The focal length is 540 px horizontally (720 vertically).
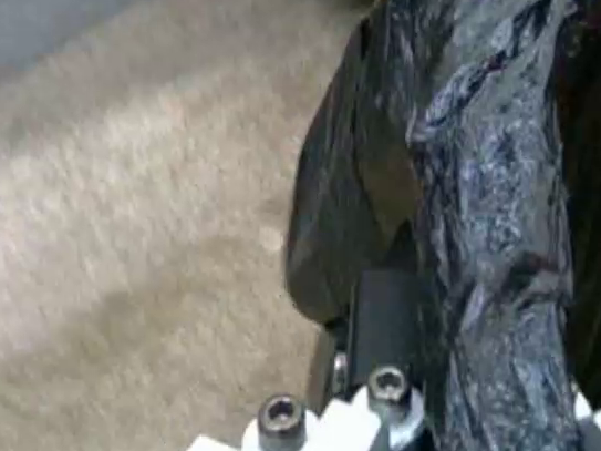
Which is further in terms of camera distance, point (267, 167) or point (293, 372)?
point (267, 167)

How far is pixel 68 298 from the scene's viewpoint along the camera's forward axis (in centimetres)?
44.4

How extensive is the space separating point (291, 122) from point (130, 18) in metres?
0.184

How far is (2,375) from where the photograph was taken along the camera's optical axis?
0.402m

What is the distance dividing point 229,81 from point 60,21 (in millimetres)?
177

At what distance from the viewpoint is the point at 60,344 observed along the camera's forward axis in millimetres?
425

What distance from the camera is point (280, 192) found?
58.0 cm

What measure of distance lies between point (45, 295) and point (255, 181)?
21.3 cm

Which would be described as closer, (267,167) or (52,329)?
(52,329)

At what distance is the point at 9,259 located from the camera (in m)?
0.442

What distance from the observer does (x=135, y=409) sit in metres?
0.421

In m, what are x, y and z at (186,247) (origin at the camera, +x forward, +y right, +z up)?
(0.507, -0.099, -0.015)

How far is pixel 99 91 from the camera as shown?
545mm

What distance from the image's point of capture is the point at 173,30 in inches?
24.62

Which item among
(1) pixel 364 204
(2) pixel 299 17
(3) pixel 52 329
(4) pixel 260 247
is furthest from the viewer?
(2) pixel 299 17

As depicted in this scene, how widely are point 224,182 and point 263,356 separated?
147 mm

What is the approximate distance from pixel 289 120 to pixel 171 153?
14.8 cm

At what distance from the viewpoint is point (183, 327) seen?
46.8cm

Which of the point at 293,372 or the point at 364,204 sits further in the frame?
the point at 293,372

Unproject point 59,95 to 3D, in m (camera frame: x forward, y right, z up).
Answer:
(0.524, -0.211, 0.085)

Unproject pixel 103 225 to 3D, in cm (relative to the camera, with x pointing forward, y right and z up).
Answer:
(48.6, -16.2, -0.1)

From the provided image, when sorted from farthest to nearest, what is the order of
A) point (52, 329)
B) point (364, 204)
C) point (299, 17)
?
point (299, 17) > point (52, 329) > point (364, 204)

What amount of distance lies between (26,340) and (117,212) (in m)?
0.114
